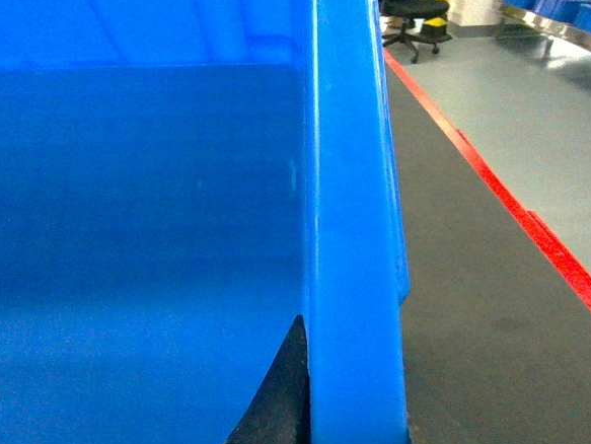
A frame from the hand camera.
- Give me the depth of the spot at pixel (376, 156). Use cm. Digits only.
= 7.9
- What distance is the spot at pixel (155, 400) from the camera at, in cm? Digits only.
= 21.0
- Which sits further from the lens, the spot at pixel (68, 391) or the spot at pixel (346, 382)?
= spot at pixel (68, 391)
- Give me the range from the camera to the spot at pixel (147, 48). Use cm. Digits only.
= 27.2
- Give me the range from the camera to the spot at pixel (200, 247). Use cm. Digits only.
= 24.4
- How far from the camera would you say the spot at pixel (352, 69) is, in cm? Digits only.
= 8.8
